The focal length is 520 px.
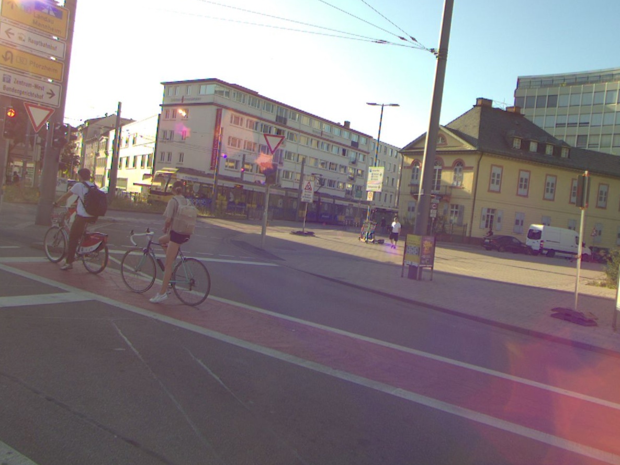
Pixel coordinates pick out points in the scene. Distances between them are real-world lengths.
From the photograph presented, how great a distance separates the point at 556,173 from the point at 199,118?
42380mm

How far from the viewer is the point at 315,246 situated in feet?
79.4

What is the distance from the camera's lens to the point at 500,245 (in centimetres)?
4189

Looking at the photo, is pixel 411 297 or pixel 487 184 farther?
pixel 487 184

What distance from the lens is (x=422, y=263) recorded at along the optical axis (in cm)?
1491

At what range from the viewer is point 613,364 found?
788 cm

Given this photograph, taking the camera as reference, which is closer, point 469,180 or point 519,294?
point 519,294

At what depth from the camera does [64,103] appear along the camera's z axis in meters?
16.6

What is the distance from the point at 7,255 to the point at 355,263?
1119cm

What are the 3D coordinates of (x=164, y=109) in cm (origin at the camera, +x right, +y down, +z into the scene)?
(-2005, -1630, 7012)

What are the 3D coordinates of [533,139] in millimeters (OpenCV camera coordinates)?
(23358, -9402, 53921)

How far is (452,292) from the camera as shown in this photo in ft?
43.2

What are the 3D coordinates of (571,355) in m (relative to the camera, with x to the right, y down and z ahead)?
(3.99, 1.82, 8.02)

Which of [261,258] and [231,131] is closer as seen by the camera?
[261,258]

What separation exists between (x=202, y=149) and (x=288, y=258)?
2003 inches

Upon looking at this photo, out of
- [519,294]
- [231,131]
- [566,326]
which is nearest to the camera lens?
[566,326]

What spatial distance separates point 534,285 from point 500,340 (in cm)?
986

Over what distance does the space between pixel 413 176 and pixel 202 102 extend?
28.6m

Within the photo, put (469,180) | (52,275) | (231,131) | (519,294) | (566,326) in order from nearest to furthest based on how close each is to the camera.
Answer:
1. (52,275)
2. (566,326)
3. (519,294)
4. (469,180)
5. (231,131)

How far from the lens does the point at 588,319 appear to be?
10404mm

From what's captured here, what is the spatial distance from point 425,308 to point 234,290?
12.9ft

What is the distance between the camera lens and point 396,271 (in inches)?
672

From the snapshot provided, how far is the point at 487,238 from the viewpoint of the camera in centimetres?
5013
